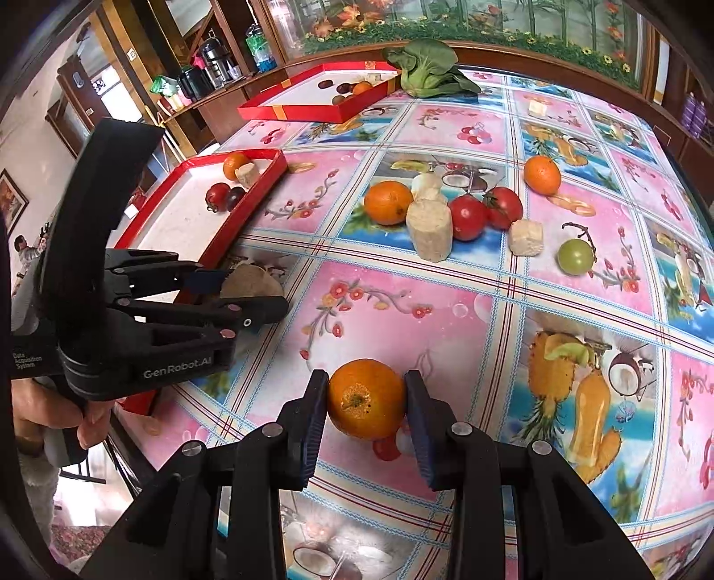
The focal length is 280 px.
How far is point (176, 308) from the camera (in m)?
0.109
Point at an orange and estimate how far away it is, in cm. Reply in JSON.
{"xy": [366, 400], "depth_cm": 9.8}
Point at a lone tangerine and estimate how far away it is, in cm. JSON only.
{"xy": [542, 174], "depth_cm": 17.3}
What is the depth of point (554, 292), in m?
0.153
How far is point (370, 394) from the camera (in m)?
0.099
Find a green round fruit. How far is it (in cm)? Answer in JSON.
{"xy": [575, 255], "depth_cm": 14.1}
